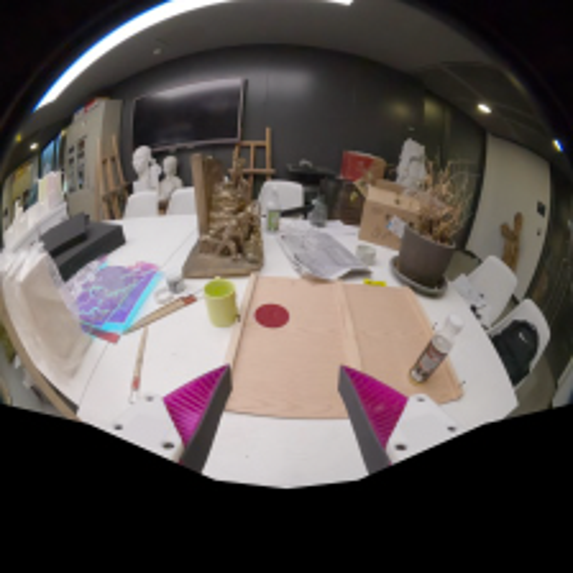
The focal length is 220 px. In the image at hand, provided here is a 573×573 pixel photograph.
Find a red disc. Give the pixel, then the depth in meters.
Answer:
(272, 318), 0.572 meters

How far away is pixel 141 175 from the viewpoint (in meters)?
1.927

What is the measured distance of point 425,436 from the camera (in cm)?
6.2

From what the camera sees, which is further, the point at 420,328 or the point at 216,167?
the point at 216,167

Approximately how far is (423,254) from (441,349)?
1.431ft

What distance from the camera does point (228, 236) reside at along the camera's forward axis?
0.711 m

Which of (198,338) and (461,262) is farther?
(461,262)

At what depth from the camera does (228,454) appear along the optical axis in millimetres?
286

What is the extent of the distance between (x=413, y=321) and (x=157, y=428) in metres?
0.692

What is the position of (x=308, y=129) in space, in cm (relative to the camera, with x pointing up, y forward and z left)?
(180.1, 211.0, -23.4)

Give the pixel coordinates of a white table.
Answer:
[282,451]

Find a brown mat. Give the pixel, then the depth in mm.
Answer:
(333, 338), 532 mm

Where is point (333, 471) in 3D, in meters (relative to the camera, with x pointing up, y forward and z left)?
(-0.315, 0.268, -0.077)

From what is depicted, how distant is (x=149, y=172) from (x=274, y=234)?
2.085 m

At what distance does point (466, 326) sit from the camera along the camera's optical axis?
585 mm

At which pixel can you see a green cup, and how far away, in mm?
(223, 303), 493 mm

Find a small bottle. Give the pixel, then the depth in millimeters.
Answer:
(436, 351), 356 millimeters

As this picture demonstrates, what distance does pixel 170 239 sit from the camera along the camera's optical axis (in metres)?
0.939

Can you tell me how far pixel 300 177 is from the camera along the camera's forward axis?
2.287 meters

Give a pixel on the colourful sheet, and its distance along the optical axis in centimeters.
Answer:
(113, 298), 51.6 centimeters

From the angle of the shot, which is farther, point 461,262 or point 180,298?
point 461,262

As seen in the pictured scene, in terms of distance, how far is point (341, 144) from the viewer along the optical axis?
7.268 feet

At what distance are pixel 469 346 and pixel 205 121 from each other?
9.486 feet
